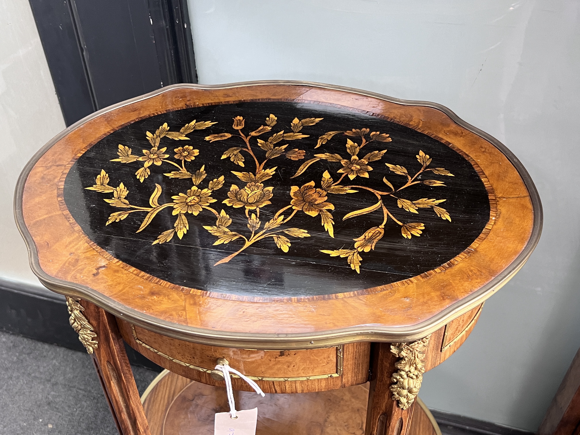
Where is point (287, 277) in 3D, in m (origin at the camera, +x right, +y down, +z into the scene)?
(0.00, 0.07, 0.58)

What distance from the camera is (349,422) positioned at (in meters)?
1.02

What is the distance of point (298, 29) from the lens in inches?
39.9

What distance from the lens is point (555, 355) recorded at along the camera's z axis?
3.79 ft

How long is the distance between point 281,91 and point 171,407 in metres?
0.68

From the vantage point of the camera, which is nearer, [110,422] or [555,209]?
[555,209]

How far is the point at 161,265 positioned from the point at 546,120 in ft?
2.47

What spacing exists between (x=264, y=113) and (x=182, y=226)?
325 mm

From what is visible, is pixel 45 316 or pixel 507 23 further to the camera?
pixel 45 316

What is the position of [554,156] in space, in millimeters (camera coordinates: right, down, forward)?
(503, -115, 963)

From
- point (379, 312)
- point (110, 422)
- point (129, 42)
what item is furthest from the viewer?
point (110, 422)

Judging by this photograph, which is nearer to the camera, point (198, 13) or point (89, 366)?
point (198, 13)

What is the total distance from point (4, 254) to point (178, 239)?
1.08 meters

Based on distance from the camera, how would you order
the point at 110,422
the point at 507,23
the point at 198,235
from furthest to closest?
1. the point at 110,422
2. the point at 507,23
3. the point at 198,235

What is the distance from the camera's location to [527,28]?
88 cm

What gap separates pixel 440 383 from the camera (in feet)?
4.33

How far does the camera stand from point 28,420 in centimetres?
132

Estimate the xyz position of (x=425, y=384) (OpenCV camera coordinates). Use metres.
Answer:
(0.36, 0.44, 1.34)

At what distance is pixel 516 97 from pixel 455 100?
0.36 ft

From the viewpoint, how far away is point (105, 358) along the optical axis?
2.30ft

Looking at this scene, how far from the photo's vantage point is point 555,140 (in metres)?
0.95

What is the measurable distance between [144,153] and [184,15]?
0.42 m

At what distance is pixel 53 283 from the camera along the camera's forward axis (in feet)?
1.86
